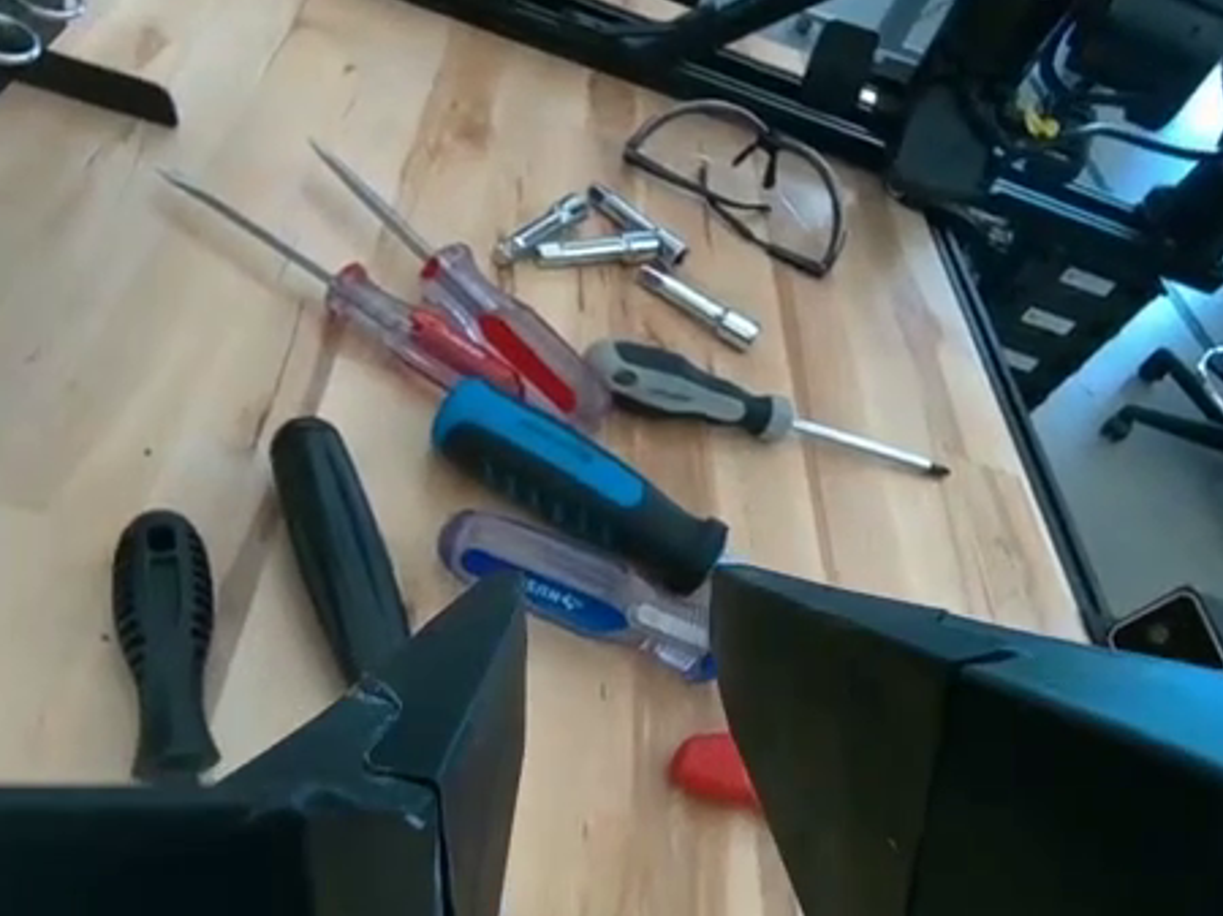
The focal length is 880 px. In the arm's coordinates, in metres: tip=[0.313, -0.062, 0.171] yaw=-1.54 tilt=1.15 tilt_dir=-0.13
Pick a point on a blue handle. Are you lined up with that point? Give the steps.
Blue handle: at (574, 479)
Where the gripper would land if lowered vertically: below the picture
Error right in the picture ≈ 0.051 m
Error up in the picture ≈ 0.164 m
Picture right, in the arm's axes = (cos(yaw), sin(yaw)) = (cos(-1.54), sin(-1.54)) = (0.031, -1.000)
Picture up, in the arm's axes = (-sin(yaw), cos(yaw)) = (1.000, 0.031)
Move = error right × picture right + error up × picture up = 0.051 × (0.031, -1.000) + 0.164 × (1.000, 0.031) = (0.166, -0.046) m
Target = tip + move = (0.313, -0.062) + (0.166, -0.046) = (0.479, -0.108) m
Length of the move = √(0.166² + (-0.046)²) = 0.172 m
Lined up (within 0.02 m)? 0.172 ≥ 0.02, so no
